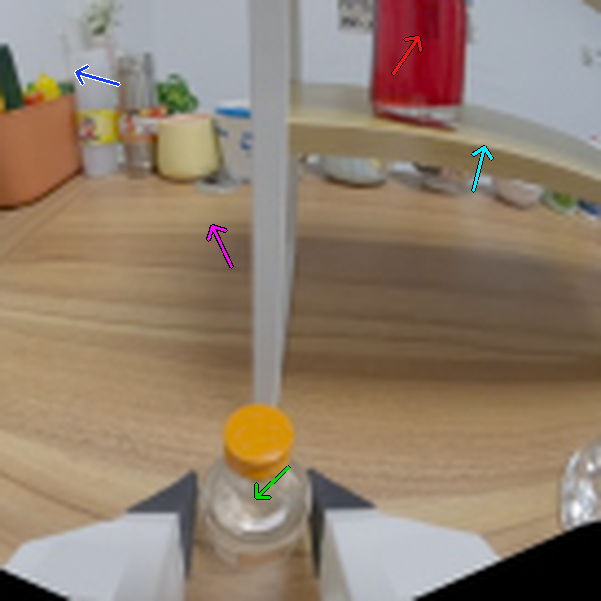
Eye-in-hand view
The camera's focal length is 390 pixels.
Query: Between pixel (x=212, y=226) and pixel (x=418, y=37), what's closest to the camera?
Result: pixel (x=418, y=37)
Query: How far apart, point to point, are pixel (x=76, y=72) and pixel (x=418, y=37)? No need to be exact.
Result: ~575 mm
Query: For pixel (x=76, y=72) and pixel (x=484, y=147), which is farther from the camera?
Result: pixel (x=76, y=72)
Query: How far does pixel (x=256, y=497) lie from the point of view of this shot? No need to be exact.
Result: ~101 mm
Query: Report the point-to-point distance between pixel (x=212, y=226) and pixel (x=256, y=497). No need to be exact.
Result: ~347 mm
